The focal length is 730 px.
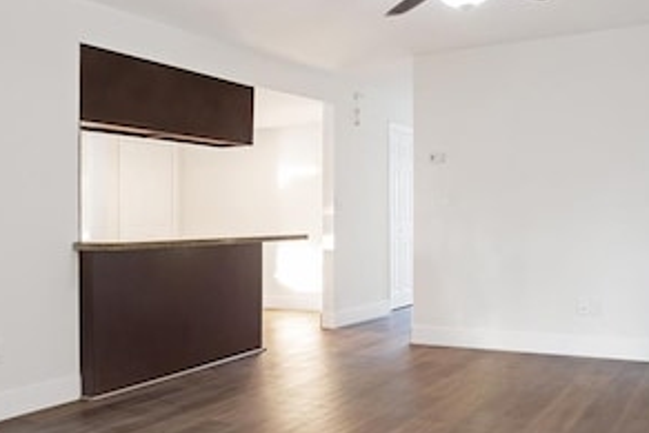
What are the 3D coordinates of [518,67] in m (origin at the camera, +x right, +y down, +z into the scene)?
(1.55, -1.20, 6.17)

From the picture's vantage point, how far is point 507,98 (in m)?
6.21

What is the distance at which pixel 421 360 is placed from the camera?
5.65 m

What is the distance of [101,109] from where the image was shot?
15.1ft

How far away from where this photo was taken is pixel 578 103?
5.96 m

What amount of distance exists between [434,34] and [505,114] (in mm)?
964

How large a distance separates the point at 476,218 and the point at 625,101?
4.66 feet

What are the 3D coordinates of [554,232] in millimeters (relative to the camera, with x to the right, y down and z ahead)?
(1812, 136, 6028)

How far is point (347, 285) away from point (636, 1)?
144 inches

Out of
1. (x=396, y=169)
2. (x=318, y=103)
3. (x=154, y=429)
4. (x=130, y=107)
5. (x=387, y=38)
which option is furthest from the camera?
(x=396, y=169)

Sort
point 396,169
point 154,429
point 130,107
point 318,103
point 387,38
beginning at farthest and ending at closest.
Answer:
point 396,169 > point 318,103 > point 387,38 > point 130,107 > point 154,429

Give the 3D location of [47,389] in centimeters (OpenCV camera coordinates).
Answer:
(-164, 102, 411)

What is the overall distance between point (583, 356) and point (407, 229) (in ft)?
12.7

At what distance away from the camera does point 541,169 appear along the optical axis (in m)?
6.09

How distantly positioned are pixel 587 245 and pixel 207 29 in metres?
3.36

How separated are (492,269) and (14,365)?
3.92m

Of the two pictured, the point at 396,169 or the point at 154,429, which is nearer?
the point at 154,429

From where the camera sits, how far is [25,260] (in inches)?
158

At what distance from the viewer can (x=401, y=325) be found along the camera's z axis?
24.7 ft

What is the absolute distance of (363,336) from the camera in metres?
6.80

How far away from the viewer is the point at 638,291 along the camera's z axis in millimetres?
5749

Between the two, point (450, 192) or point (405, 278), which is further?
point (405, 278)

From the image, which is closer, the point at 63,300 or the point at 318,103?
the point at 63,300
